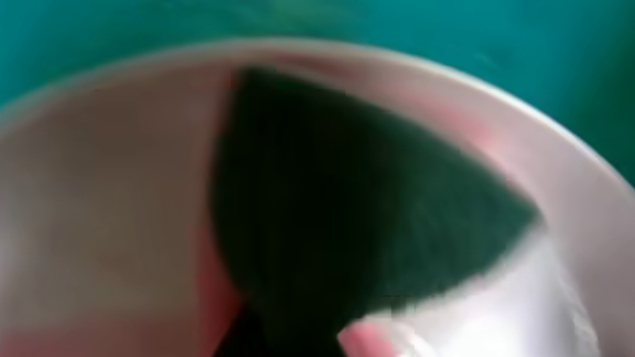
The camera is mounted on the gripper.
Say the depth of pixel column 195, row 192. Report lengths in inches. 3.7 inches
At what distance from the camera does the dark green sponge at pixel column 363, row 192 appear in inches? 4.0 inches
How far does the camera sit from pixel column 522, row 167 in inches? 4.4 inches
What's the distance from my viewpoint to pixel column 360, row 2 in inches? 3.9 inches
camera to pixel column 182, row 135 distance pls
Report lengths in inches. 3.7 inches
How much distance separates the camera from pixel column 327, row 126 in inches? 3.9 inches
